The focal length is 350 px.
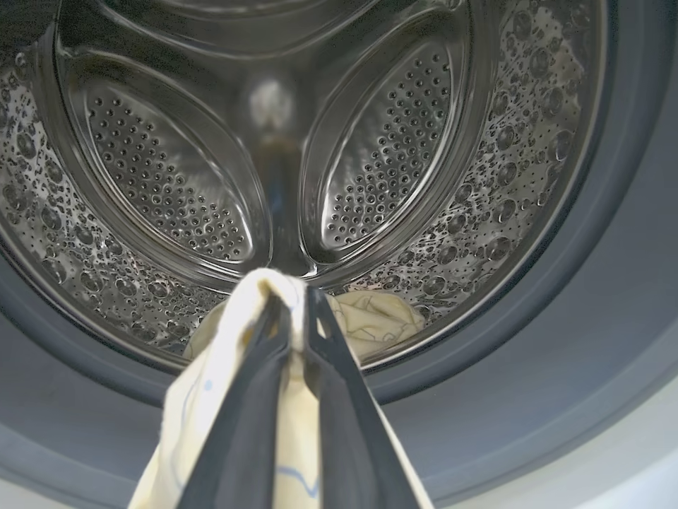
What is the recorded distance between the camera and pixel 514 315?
0.646 ft

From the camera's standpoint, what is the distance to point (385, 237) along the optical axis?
1.601 feet

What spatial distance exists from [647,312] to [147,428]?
227mm

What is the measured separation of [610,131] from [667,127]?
0.029 meters

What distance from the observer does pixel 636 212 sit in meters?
0.156

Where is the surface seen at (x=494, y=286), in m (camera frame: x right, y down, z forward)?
(0.093, 0.019, 0.219)

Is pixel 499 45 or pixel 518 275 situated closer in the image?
pixel 518 275

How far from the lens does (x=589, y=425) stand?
163mm

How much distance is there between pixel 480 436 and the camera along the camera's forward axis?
0.173 m

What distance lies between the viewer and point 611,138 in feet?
0.553

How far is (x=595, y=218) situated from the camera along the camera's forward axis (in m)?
0.177

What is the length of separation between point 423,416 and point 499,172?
0.290 metres

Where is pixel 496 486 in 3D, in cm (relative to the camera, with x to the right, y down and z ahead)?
(8.0, 11.8, 18.5)

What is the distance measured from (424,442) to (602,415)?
78 mm

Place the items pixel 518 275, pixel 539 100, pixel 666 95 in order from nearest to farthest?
pixel 666 95, pixel 518 275, pixel 539 100

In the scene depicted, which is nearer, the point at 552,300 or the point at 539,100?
the point at 552,300

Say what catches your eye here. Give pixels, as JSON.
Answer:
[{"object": "grey rubber ring", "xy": [620, 283]}, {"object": "shiny drum", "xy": [162, 176]}]

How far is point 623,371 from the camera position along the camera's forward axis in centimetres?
15.1
